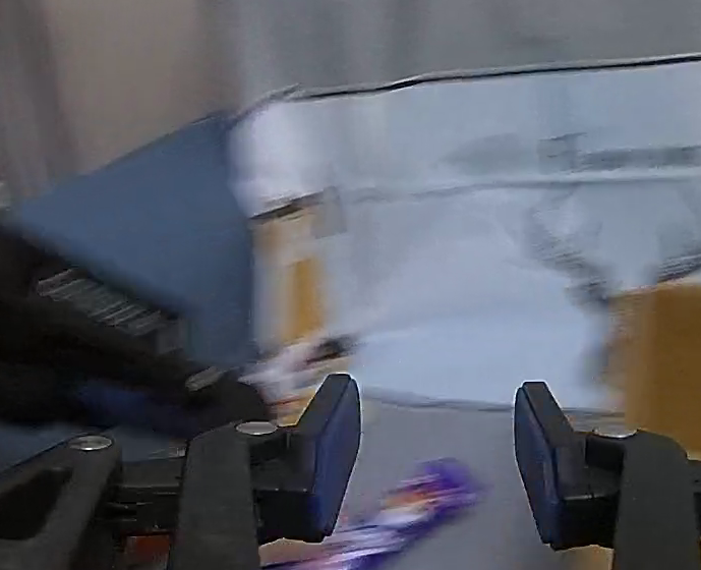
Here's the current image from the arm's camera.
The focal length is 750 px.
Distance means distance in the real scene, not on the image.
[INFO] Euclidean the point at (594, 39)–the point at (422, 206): 7.8 inches.
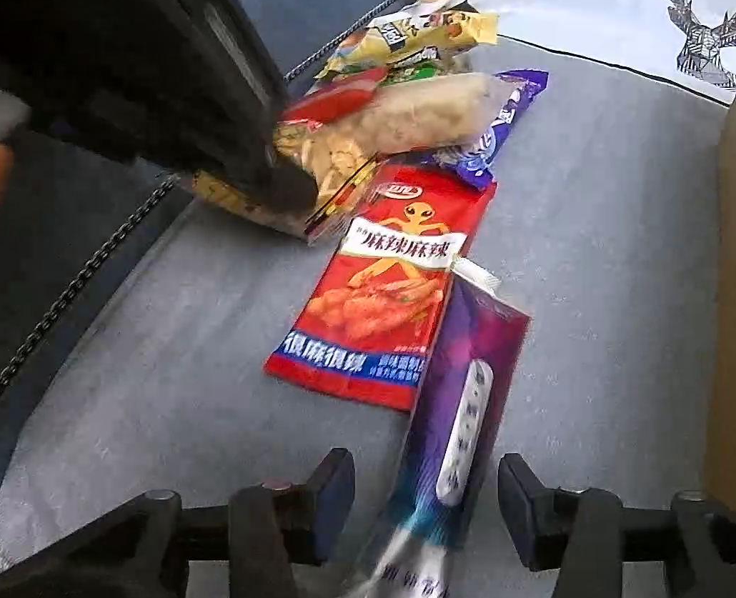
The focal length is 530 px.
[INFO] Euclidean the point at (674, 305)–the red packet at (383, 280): 5.3 inches.
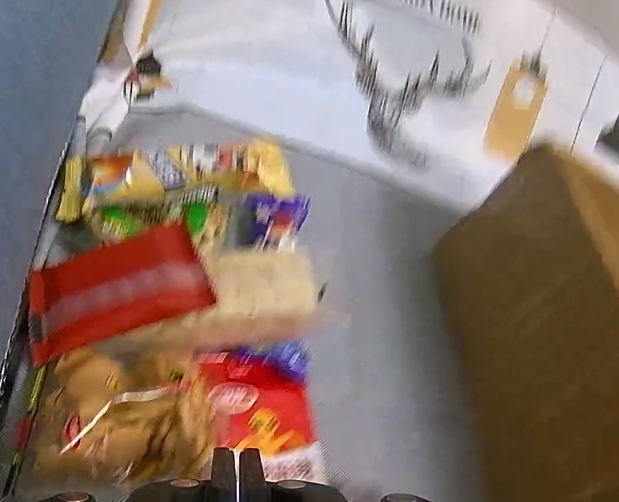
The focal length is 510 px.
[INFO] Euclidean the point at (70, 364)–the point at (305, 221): 8.0 inches.
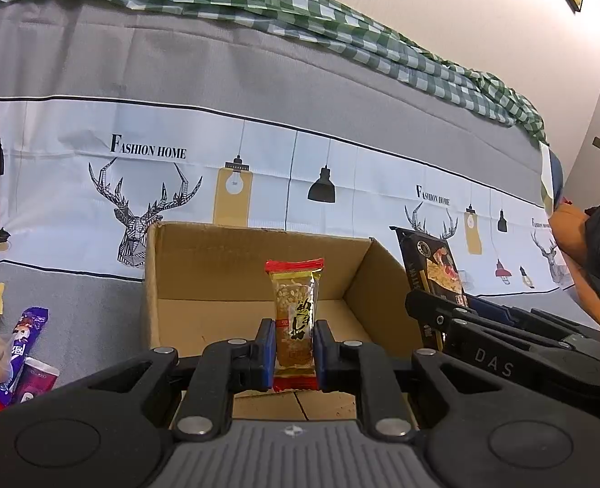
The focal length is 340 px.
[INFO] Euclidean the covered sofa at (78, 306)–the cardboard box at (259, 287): 8.9 inches.
